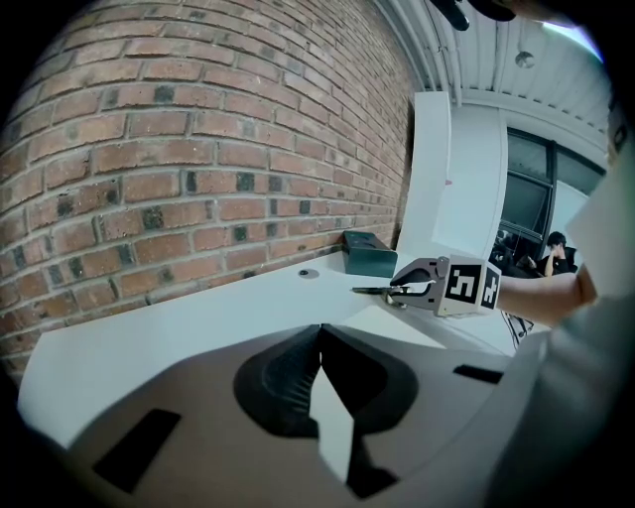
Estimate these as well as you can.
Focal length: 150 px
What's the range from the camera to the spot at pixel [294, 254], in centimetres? The spot at pixel [294, 254] sits about 47.1 cm away.
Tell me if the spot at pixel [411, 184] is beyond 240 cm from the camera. No
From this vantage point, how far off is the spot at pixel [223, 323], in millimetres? The depth is 218 mm.
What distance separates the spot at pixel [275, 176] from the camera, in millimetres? Estimated at 344 mm.
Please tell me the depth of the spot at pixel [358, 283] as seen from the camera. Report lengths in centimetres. Its depth is about 38.4 cm.
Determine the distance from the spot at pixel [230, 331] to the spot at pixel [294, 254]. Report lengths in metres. Close to 0.300 m.
